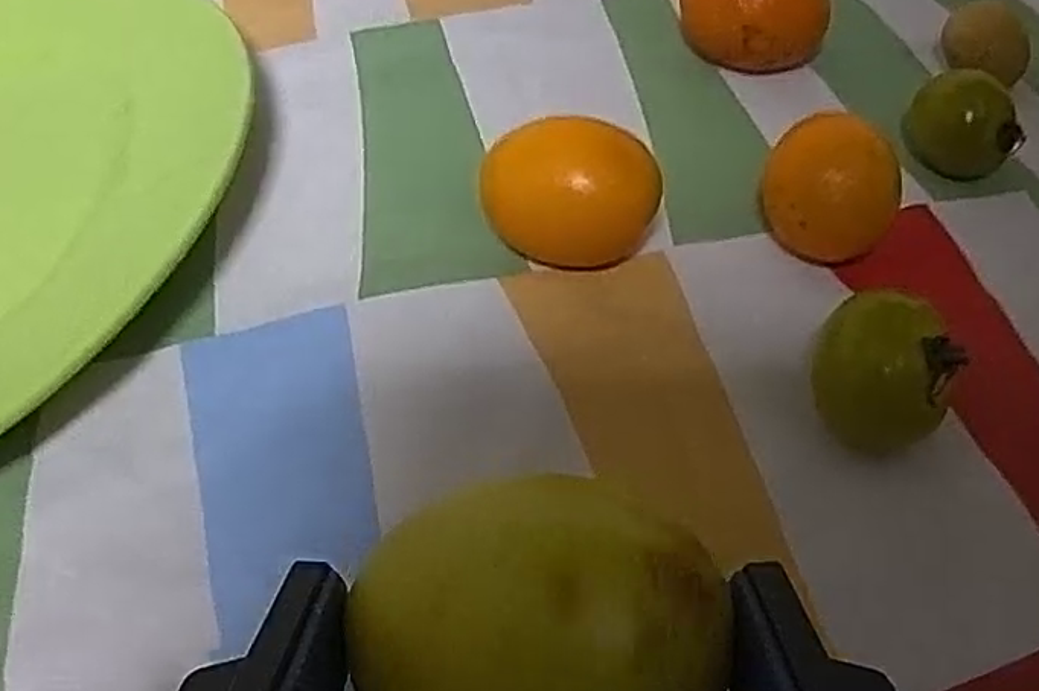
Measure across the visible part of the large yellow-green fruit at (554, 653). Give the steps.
True size ≈ 4.4 cm
Edges: (354, 687), (730, 625)
Size in pixels = √((730 − 354)² + (687 − 625)²) = 381 px
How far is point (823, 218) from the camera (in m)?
0.189
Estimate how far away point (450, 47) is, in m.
0.263
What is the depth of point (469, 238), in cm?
20.9
